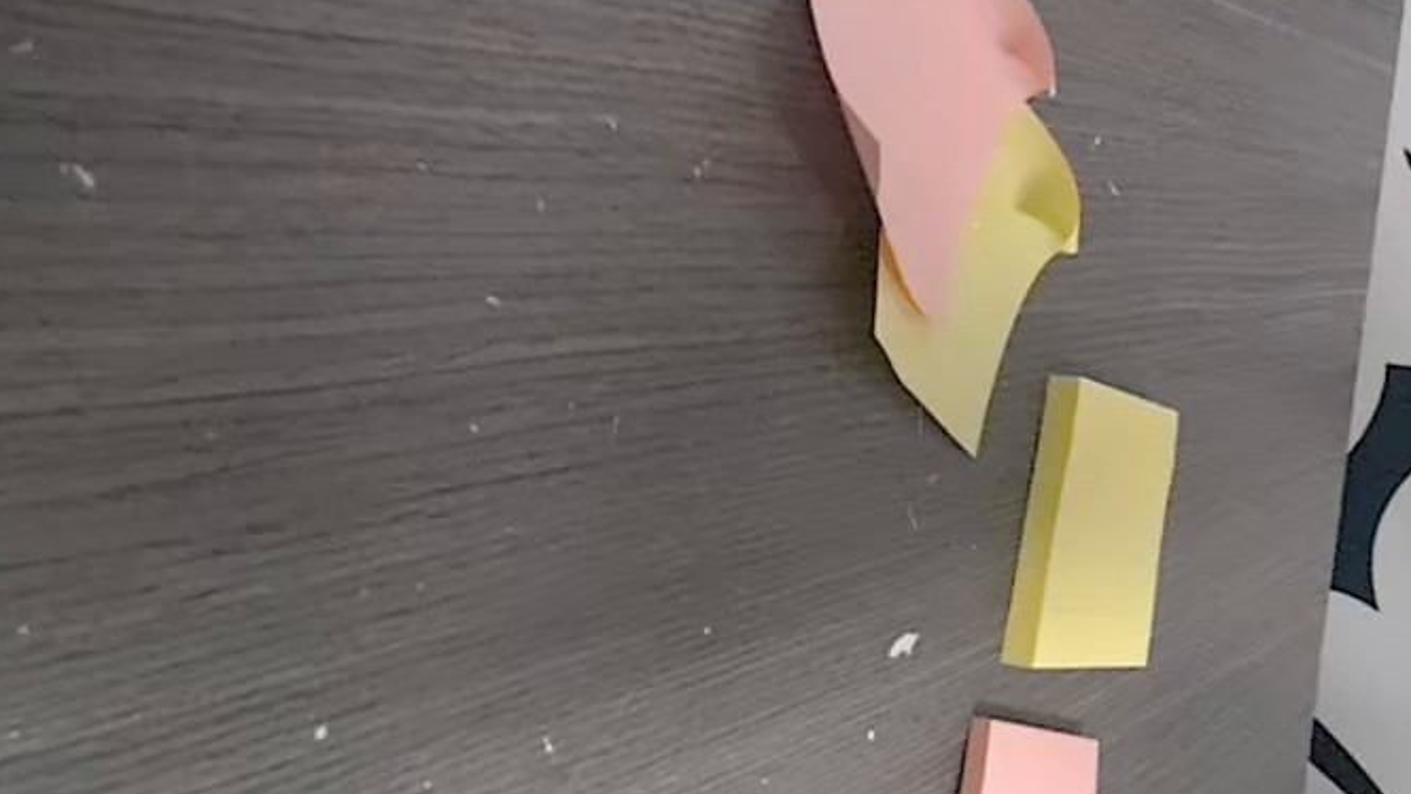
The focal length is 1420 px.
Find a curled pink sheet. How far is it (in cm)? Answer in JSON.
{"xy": [941, 62], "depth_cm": 30.1}
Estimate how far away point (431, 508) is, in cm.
22.4
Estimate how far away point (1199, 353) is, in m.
0.488
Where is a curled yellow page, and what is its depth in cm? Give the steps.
Location: (941, 344)
Edge pixels: (910, 389), (1041, 122)
Span in pixels = √((1041 − 910)² + (389 − 122)²) = 297 px
Actual span ≈ 6.6 cm
Depth = focal length × actual span ÷ span in pixels = 1420 × 6.6 ÷ 297 = 31.6 cm
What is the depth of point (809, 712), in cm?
32.2
